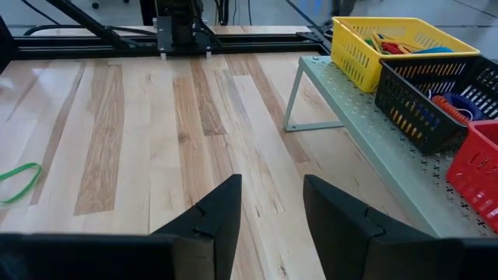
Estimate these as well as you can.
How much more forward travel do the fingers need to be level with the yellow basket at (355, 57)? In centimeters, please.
around 23.7 centimeters
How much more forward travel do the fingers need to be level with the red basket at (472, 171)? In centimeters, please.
around 8.6 centimeters
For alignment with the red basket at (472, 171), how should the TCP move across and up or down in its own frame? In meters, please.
right: 0.170 meters, then down: 0.038 meters
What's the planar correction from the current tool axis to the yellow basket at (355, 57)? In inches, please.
right: 4.8 inches, then up: 1.7 inches
